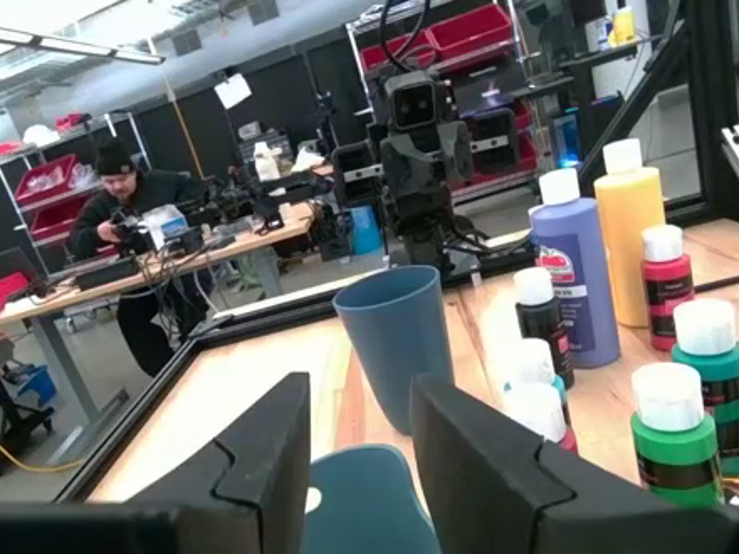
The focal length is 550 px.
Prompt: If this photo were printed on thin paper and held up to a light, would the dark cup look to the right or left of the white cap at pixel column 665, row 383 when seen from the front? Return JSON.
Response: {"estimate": "left"}

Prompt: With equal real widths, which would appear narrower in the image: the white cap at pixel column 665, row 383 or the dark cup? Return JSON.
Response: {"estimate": "the dark cup"}

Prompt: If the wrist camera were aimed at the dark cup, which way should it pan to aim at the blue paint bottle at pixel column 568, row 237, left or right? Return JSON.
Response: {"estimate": "right"}

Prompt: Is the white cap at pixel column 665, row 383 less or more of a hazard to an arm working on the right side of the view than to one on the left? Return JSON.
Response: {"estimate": "more"}

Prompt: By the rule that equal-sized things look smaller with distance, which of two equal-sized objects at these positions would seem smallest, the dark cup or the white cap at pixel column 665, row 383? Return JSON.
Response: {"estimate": "the dark cup"}

